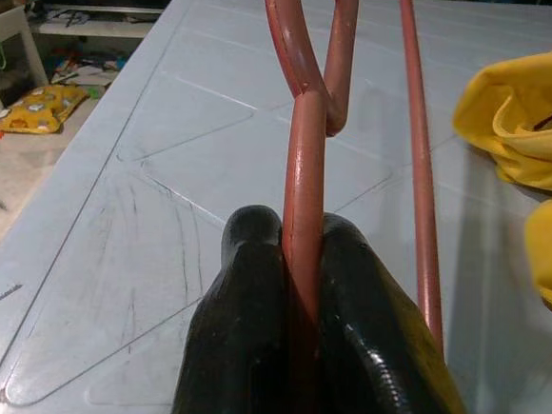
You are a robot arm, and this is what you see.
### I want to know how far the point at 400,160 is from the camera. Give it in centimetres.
Roughly 26.6cm from the viewpoint.

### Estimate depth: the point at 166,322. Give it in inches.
Roughly 6.1in.

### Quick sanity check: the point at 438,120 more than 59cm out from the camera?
No

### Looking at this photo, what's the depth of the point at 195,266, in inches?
Maybe 7.1in.

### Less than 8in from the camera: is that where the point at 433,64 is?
No

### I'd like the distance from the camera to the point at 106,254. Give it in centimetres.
Around 18.3cm.

